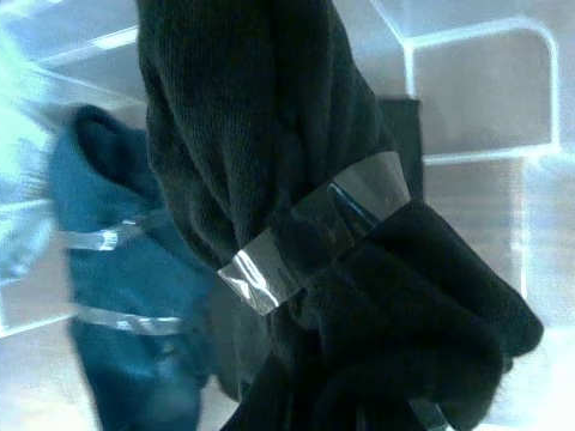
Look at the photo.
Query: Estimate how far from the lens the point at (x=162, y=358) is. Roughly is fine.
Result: About 26 centimetres
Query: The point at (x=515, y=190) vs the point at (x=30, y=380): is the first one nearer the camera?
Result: Yes
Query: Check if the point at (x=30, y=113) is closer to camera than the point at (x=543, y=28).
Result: No
